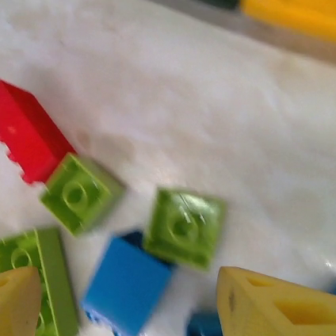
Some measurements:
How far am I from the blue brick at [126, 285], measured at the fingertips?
~1.9in

